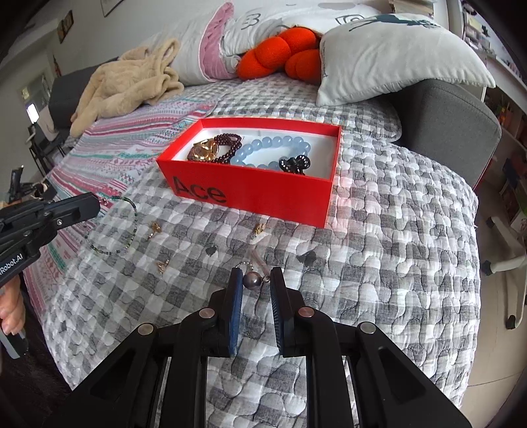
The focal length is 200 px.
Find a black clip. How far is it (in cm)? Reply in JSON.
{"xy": [295, 164], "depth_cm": 15.6}
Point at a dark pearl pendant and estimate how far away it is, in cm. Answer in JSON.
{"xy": [249, 280], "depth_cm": 12.9}
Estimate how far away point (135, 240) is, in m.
0.199
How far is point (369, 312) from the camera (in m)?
0.127
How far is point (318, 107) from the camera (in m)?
0.372
